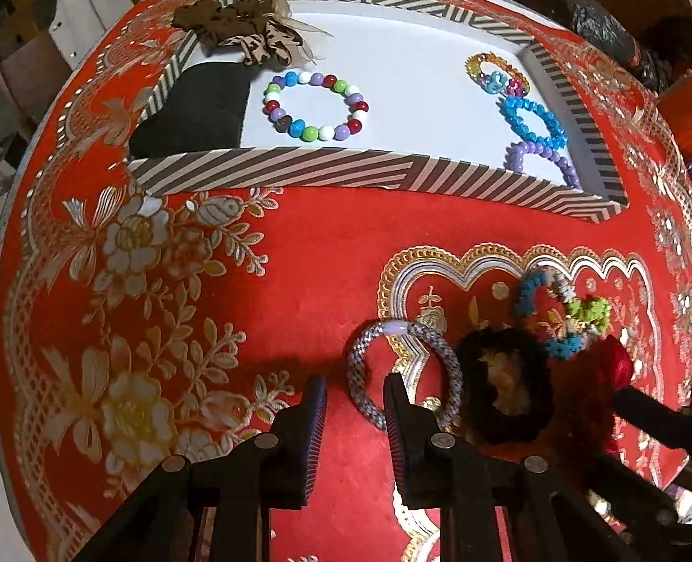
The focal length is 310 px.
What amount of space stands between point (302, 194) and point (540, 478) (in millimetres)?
163

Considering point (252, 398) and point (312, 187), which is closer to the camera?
point (252, 398)

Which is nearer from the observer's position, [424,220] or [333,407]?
[333,407]

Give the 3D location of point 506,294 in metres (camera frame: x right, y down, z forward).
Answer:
(0.093, 0.007, 0.162)

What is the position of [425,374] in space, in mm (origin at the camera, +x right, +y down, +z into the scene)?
(39, 46, 145)

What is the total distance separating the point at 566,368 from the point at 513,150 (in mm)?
157

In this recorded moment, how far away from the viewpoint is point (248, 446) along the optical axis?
74 millimetres

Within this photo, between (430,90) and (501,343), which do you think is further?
(430,90)

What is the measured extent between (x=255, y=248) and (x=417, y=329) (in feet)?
0.299

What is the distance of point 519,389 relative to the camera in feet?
0.483

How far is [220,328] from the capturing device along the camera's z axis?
0.460 ft

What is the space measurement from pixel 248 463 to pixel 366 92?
0.221 m

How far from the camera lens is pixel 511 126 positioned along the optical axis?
0.654ft

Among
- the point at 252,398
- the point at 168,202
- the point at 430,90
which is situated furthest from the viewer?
the point at 430,90

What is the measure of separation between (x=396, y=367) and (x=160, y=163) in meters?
0.154

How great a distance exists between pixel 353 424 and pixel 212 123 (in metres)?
0.160

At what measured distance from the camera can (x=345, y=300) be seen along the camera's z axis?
150 millimetres

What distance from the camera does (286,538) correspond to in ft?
0.375

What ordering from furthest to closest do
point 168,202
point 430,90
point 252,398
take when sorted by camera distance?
1. point 430,90
2. point 168,202
3. point 252,398

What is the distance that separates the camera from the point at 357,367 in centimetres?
13.9

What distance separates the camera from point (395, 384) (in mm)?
108

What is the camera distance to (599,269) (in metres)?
0.179

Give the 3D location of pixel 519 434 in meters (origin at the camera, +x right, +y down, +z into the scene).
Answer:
(0.097, 0.084, 0.136)
